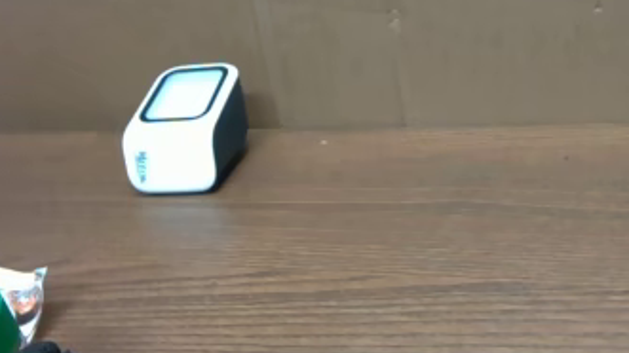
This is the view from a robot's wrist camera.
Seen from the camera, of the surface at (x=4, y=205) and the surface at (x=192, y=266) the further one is the surface at (x=4, y=205).
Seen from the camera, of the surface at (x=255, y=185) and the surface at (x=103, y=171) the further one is the surface at (x=103, y=171).
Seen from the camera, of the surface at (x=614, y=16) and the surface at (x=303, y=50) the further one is the surface at (x=303, y=50).
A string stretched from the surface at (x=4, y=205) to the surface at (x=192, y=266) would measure 26.6 centimeters.
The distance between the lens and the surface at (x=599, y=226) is 42.5 centimeters.
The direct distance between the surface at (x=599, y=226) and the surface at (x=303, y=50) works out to 35.8 centimeters.
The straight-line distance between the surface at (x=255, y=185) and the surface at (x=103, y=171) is 19.0 centimeters.
